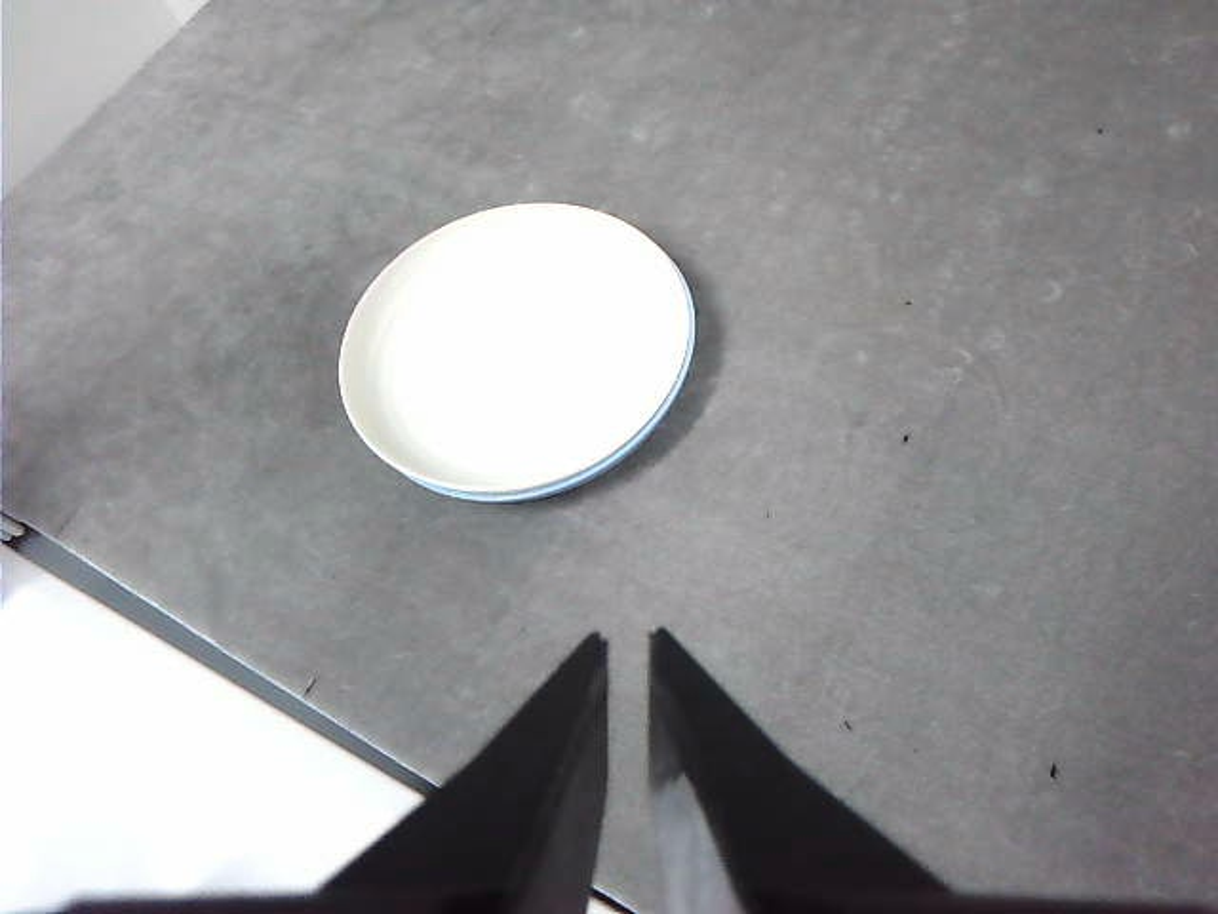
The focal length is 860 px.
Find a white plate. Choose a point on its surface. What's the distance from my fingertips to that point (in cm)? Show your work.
Where the fingertips would meet: pixel (631, 660), depth: about 12.3 cm
White plate: pixel (518, 351), depth: about 50.8 cm
Ahead = object depth - fingertip depth = 50.8 - 12.3 = 38.5 cm
Right of the fingertips: about -6.4 cm
Down from the fingertips: about -9.1 cm
Total distance = sqrt(ahead^2 + right^2 + down^2) = sqrt(38.5^2 + (-6.4)^2 + (-9.1)^2) = 40.1 cm
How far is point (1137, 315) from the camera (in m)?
0.45
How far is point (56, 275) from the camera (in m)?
0.66
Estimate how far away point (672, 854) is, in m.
0.10
